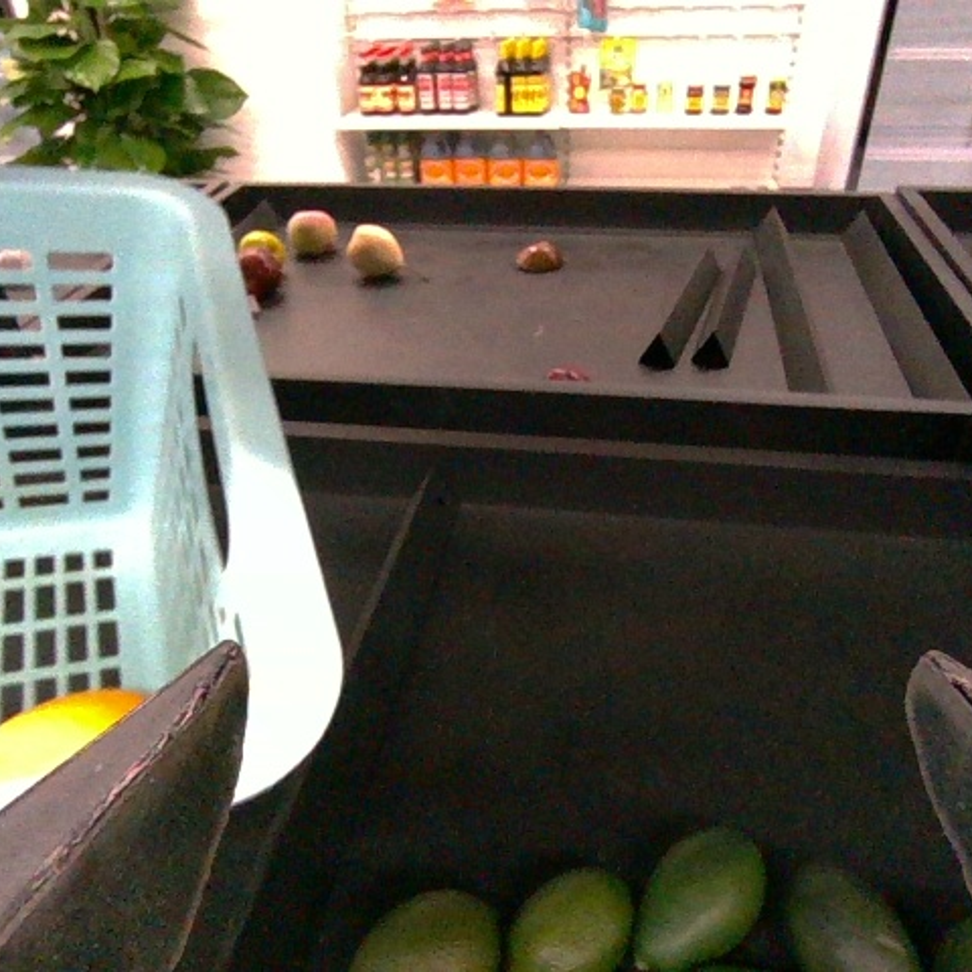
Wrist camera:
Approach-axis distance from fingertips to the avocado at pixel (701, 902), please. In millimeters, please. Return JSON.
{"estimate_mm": 168}

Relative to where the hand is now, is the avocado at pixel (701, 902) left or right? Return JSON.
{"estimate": "right"}

